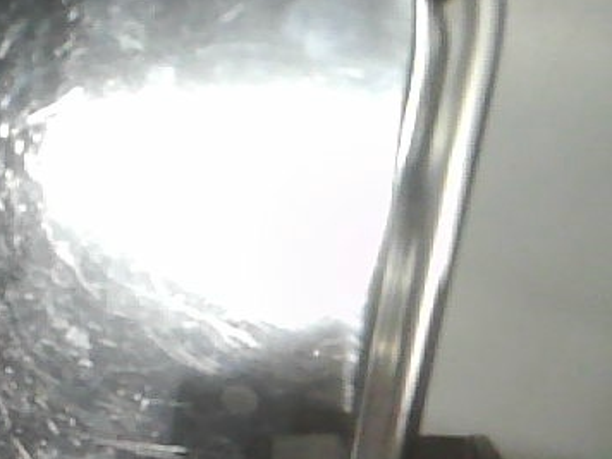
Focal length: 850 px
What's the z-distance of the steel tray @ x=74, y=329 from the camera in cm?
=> 14.5cm
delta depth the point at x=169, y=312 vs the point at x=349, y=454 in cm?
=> 2.5cm
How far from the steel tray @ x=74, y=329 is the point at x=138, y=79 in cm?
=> 4.3cm
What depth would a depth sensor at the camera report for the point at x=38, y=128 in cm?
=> 14.2cm
